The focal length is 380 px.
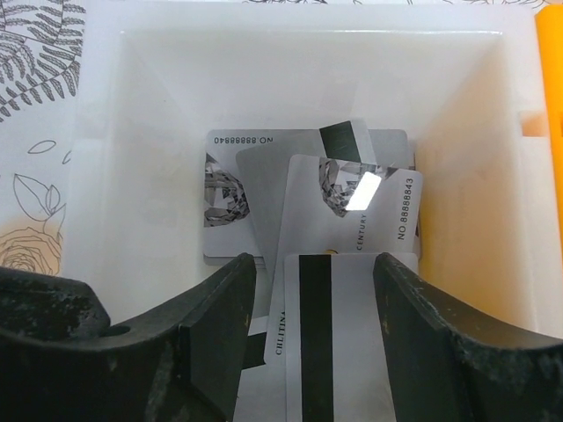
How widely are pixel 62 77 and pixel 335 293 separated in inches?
6.32

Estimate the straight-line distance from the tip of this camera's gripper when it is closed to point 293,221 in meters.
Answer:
0.018

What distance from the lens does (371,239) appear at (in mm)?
147

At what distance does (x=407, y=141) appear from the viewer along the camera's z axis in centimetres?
15.7

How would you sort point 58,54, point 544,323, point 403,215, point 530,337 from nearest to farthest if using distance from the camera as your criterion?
point 530,337
point 544,323
point 403,215
point 58,54

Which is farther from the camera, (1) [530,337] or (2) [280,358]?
(2) [280,358]

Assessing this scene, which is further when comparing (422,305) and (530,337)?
(422,305)

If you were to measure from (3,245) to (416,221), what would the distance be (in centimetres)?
17.6

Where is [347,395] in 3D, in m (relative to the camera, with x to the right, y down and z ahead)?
(0.025, 0.071, 0.143)

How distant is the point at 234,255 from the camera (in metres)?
0.166

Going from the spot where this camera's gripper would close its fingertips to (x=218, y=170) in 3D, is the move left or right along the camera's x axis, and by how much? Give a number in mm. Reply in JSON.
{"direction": "left", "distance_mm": 40}

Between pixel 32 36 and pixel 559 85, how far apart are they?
221mm

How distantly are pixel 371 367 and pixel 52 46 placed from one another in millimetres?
205

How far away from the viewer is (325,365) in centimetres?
14.5

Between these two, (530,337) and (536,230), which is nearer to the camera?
(530,337)

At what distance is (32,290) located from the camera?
7.8 centimetres

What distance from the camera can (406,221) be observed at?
5.74 inches

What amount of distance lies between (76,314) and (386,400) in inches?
4.50

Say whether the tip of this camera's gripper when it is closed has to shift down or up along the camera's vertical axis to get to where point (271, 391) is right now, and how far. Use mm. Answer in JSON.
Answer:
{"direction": "down", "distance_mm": 52}

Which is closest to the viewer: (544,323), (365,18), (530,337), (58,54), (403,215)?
(530,337)

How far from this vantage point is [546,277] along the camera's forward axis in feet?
0.287

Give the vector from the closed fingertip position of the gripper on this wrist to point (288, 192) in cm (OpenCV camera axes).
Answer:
(-1.0, -2.7, 0.3)

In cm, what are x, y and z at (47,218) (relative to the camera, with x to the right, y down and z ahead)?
(-10.3, 0.3, 17.6)

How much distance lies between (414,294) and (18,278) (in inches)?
3.42

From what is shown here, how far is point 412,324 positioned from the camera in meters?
0.092

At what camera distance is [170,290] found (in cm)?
14.2

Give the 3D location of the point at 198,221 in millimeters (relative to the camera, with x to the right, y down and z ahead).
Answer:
(-35, 5, 166)
